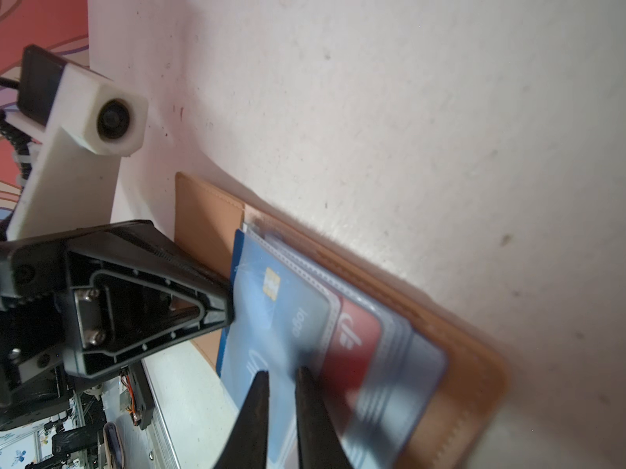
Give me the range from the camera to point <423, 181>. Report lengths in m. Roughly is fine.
0.07

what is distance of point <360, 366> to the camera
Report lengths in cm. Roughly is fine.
9

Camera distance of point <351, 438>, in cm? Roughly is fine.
9

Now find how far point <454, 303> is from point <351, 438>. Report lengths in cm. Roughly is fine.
6

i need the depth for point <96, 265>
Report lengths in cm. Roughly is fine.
12

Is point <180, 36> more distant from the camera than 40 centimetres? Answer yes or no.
No.

